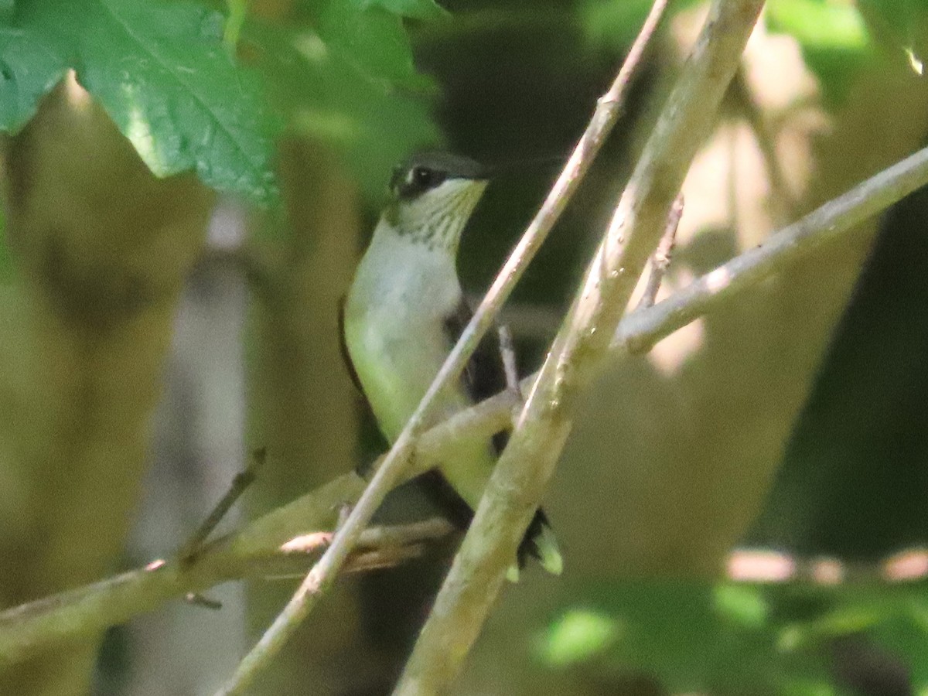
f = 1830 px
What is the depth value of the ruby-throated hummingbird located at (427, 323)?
Along the camera's viewing axis, the ruby-throated hummingbird located at (427, 323) is 36.5cm out.
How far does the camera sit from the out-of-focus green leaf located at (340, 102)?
The out-of-focus green leaf located at (340, 102) has a depth from the camera of 31.5cm.
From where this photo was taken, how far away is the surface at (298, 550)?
The camera sees the surface at (298, 550) at a depth of 29.2cm.
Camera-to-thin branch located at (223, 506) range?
Looking through the camera, the thin branch located at (223, 506) is about 28.5cm away.
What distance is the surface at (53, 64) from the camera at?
Relative to the camera, the surface at (53, 64) sits at a depth of 23.2cm.
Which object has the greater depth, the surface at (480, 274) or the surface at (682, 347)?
Between the surface at (480, 274) and the surface at (682, 347), the one lying at greater depth is the surface at (480, 274).
